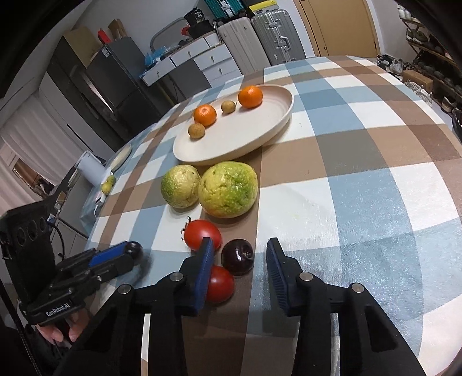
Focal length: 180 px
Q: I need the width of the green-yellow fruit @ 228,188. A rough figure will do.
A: 5 cm
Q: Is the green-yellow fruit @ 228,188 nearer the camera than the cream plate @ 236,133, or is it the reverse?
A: The green-yellow fruit
